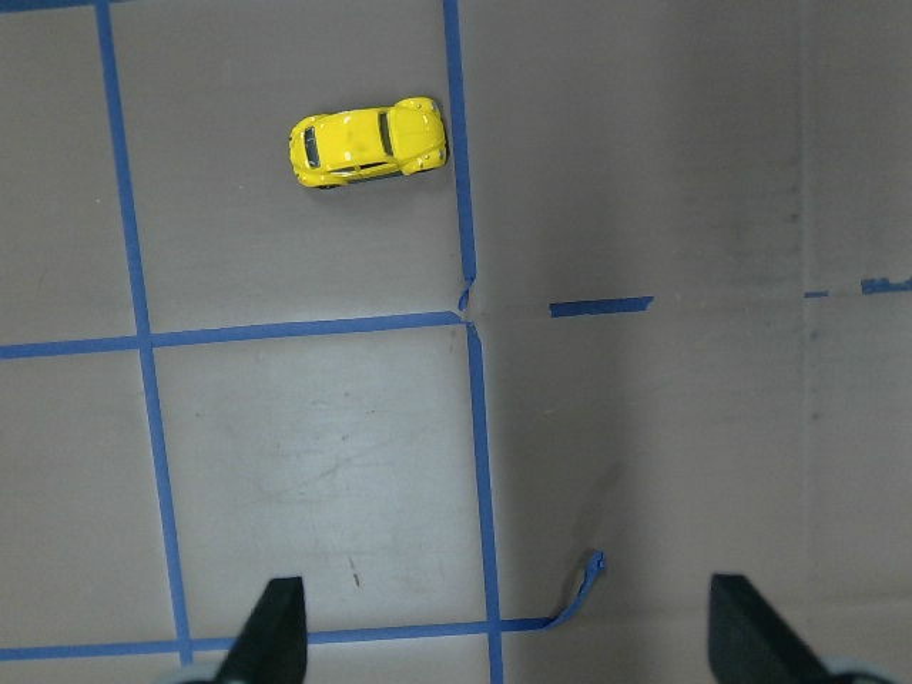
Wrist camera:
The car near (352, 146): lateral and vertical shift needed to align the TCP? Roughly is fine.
left 8 centimeters, up 16 centimeters
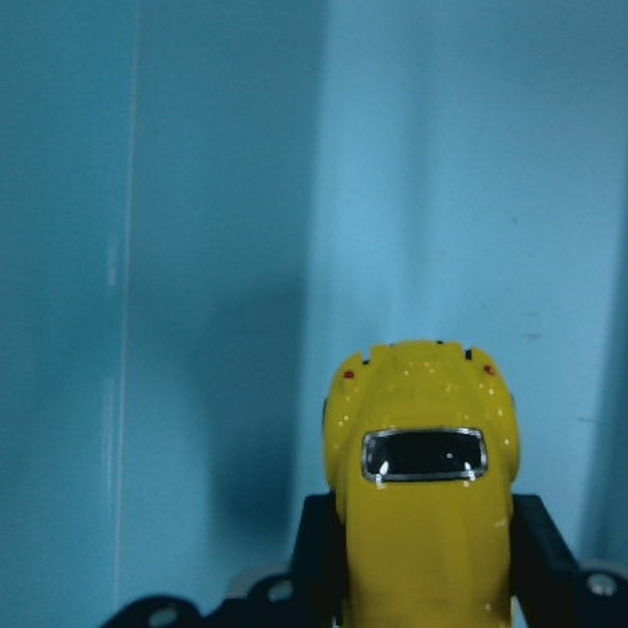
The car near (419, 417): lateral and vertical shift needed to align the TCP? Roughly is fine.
left 0 centimeters, up 3 centimeters
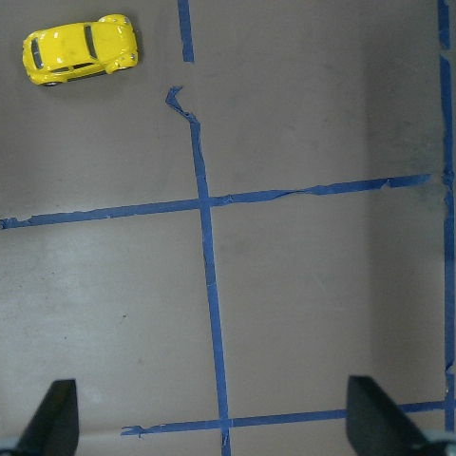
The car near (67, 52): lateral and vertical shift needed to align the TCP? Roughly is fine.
left 11 centimeters, up 19 centimeters
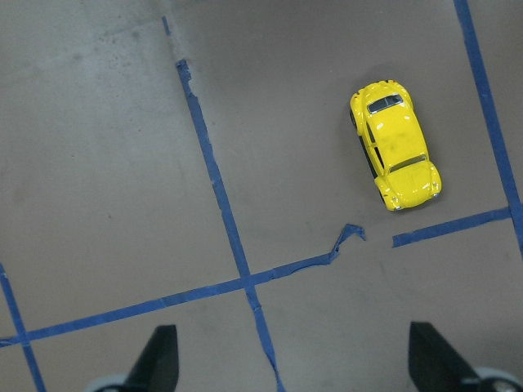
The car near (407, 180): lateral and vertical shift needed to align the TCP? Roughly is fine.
right 10 centimeters, up 6 centimeters
